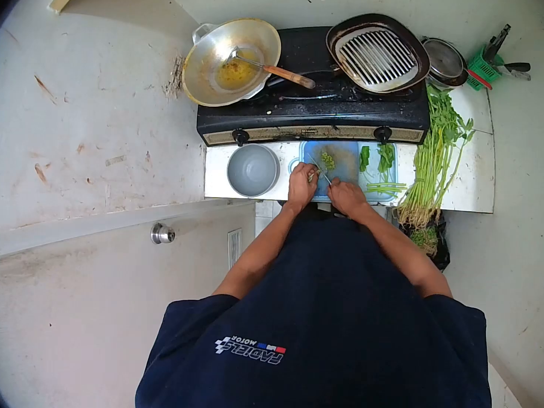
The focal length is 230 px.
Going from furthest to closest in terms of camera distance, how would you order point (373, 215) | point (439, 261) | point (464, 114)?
point (439, 261) > point (464, 114) > point (373, 215)

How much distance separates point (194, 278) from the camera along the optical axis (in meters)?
0.935

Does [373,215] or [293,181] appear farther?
[293,181]

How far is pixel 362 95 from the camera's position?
1.795 feet

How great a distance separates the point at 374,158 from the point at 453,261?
2.314ft

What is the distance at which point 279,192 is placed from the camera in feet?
2.425

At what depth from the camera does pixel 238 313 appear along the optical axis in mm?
270

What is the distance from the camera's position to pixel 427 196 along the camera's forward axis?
1.995ft

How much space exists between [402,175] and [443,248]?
24.70 inches

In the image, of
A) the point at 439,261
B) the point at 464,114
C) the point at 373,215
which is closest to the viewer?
the point at 373,215

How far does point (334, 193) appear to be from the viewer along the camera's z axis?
1.964 feet

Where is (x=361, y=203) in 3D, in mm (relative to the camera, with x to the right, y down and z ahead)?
(224, -3, 547)

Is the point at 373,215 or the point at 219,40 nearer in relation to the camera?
the point at 373,215

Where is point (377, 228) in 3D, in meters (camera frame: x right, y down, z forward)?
(0.238, 0.055, 0.478)

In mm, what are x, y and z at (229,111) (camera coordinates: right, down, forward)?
(-131, -273, 632)

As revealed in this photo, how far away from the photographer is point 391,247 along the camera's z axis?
42.1cm

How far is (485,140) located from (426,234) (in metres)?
0.581

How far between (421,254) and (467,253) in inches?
25.22

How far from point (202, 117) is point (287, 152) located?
0.301 metres

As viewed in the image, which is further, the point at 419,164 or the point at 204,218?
the point at 204,218

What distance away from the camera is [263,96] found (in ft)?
1.995

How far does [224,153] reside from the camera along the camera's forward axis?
0.805 metres

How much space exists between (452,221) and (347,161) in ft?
2.305
